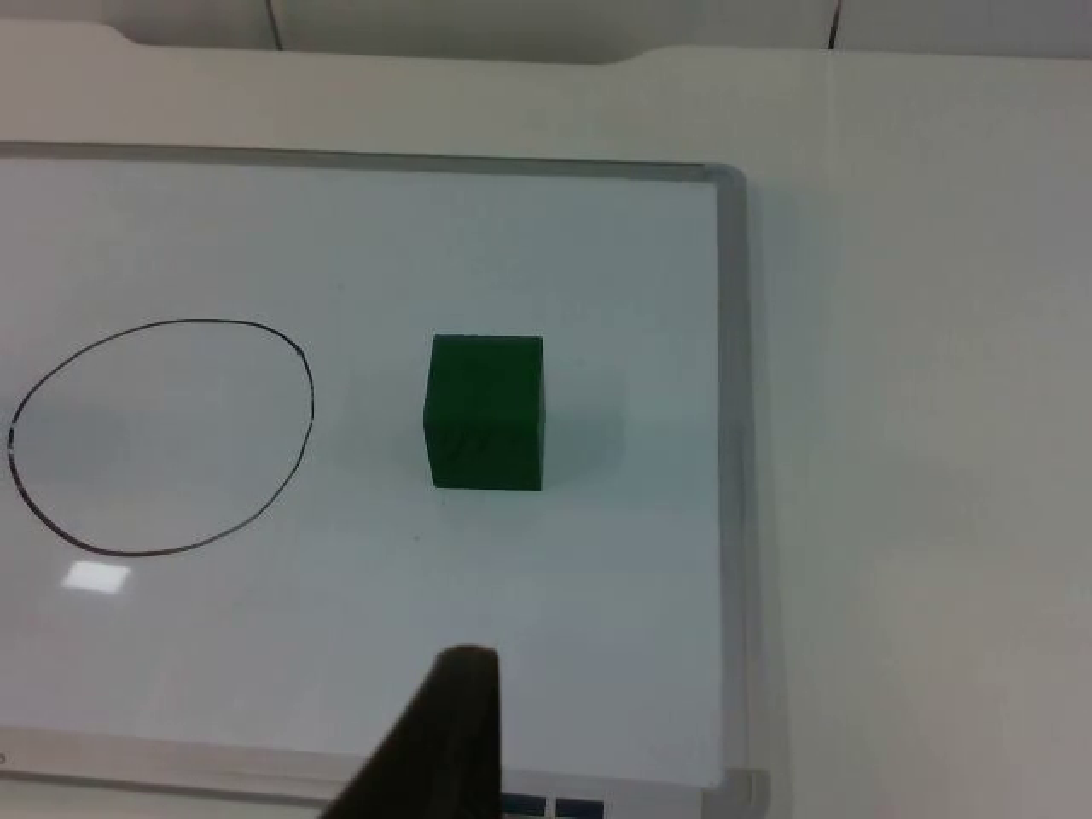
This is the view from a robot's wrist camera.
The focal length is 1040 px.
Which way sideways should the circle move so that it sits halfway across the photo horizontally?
right
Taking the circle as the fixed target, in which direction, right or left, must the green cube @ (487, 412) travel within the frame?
left
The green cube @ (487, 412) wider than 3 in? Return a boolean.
false
